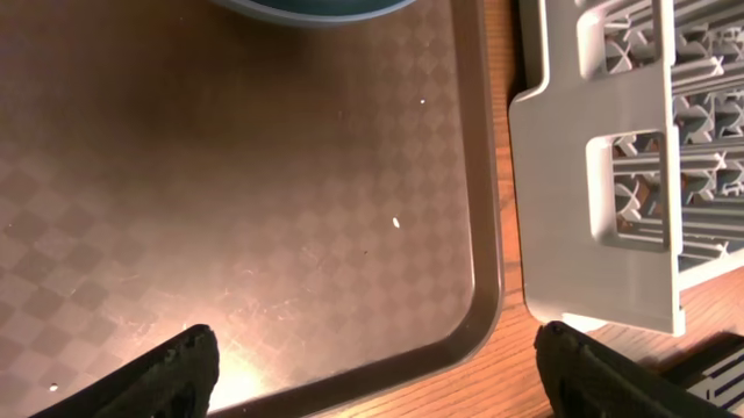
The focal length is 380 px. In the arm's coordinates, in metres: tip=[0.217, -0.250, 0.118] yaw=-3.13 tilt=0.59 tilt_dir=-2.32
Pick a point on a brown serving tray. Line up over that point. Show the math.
Brown serving tray: pixel (233, 174)
Where the gripper would land: (278, 261)
Error right in the picture ~ -0.023 m
Error up in the picture ~ 0.047 m
Picture right, in the arm's axes = (cos(yaw), sin(yaw)) = (cos(-3.13), sin(-3.13)) = (-1.000, -0.012)
Picture up, in the arm's axes = (-sin(yaw), cos(yaw)) = (0.012, -1.000)
Move = error right * picture right + error up * picture up = -0.023 * (-1.000, -0.012) + 0.047 * (0.012, -1.000) = (0.024, -0.047) m
Target = tip + move = (0.217, -0.250) + (0.024, -0.047) = (0.241, -0.297) m
Distance to move = sqrt(0.024**2 + (-0.047)**2) = 0.053 m
Lined up before moving (within 0.02 m)? 0.053 >= 0.02, so no
